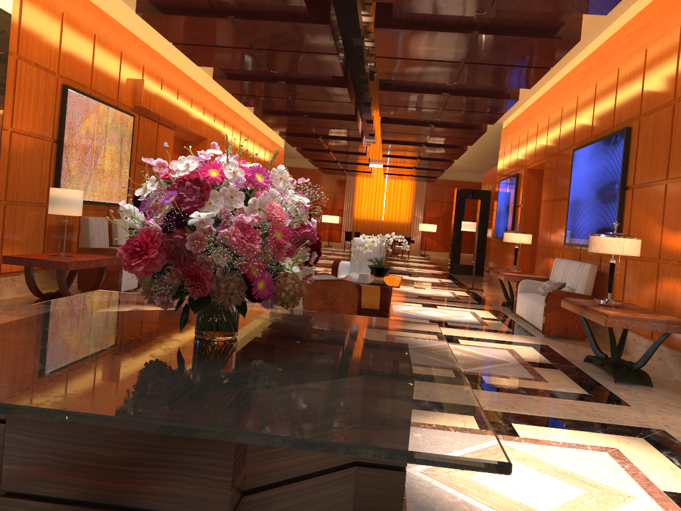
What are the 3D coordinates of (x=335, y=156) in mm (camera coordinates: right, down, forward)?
(-158, -2400, 18643)

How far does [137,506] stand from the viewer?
1.29 meters

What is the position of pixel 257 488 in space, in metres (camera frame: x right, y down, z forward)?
(-0.21, 0.63, 1.46)

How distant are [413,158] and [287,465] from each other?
16.7 meters

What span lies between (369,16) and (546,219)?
15.1 feet

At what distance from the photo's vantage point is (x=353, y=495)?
1.65 m

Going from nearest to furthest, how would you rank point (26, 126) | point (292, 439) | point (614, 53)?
point (292, 439) → point (26, 126) → point (614, 53)

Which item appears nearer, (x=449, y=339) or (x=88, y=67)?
(x=449, y=339)

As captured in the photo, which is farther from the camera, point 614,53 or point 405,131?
point 405,131

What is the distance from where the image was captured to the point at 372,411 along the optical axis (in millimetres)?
1315

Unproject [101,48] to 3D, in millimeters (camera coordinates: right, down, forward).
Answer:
(-3328, -2546, 8203)

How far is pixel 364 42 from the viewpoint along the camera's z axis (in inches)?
383

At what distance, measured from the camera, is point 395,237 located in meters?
7.82

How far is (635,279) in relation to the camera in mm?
6417

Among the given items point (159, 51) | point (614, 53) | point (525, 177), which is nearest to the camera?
point (614, 53)

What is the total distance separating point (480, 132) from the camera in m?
12.1

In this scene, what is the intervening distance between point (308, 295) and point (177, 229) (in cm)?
413

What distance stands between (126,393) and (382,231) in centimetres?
2755

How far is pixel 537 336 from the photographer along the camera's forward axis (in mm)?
7195

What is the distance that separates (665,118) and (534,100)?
633cm

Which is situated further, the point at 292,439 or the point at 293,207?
the point at 293,207

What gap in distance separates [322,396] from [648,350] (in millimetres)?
4666

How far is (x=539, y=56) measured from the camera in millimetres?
6812
